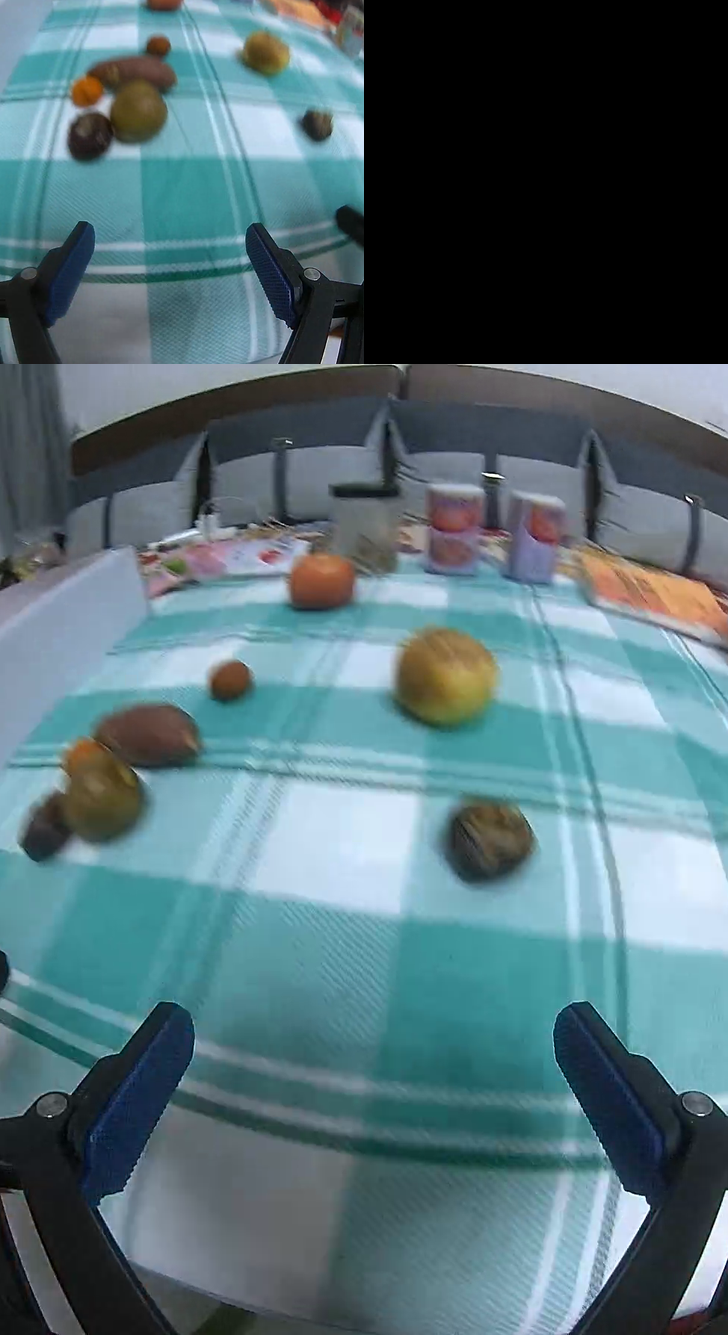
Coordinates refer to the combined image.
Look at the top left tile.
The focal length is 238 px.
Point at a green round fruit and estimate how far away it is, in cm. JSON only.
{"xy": [139, 111], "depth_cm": 17.7}
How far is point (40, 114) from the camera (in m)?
0.209
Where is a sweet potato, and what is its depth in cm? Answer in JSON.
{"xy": [133, 71], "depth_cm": 21.4}
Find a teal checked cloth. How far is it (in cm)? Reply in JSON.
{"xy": [191, 185], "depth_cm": 18.8}
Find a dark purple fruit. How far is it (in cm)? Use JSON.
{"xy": [90, 135], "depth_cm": 17.6}
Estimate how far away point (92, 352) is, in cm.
11.1
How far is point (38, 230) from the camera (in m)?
0.151
